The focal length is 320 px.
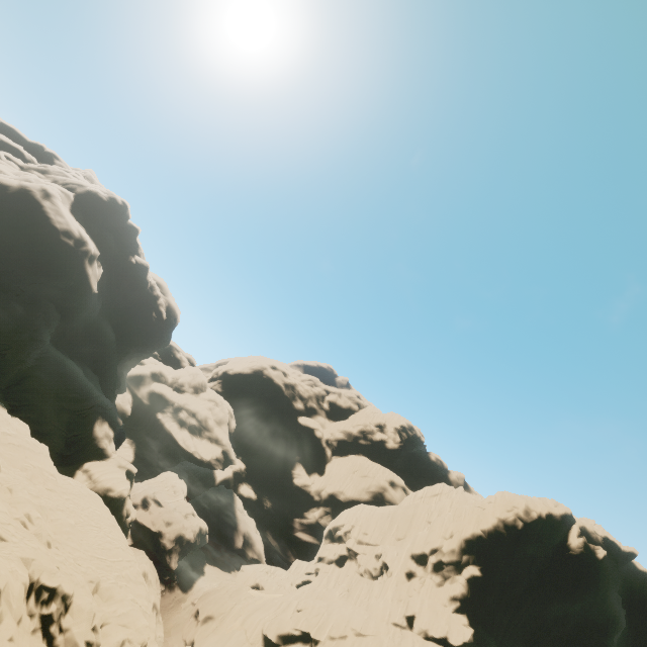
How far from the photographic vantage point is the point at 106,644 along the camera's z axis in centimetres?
1870

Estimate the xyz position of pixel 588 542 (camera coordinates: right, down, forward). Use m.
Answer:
(33.25, 27.42, 40.53)

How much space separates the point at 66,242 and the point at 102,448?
83.1 feet

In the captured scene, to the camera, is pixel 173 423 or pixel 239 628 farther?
pixel 173 423

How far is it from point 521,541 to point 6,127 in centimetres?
9649

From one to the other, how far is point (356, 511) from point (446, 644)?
97.5 ft

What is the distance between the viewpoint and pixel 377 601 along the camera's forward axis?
4209 centimetres

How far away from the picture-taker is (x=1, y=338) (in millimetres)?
31391

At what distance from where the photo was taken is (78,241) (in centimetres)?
4003

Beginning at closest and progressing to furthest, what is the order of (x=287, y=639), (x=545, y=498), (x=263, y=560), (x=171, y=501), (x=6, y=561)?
(x=6, y=561) → (x=287, y=639) → (x=545, y=498) → (x=171, y=501) → (x=263, y=560)

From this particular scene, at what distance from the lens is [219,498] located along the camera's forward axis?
78.1m

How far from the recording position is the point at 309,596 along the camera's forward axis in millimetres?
47938

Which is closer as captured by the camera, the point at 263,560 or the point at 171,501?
the point at 171,501

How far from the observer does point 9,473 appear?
2055cm

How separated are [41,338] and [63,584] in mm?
27747

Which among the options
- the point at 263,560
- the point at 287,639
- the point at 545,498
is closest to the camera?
the point at 287,639

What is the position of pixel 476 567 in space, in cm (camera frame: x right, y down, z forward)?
(1854, 2955, 3916)

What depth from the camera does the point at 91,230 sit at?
153 feet

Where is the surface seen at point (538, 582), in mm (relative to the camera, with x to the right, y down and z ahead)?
(25151, 30359, 37875)

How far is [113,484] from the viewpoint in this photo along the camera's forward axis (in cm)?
3597

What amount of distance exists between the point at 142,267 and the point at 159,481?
39434 millimetres

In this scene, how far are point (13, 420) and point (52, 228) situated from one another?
2192 cm

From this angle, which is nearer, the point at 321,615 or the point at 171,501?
the point at 321,615
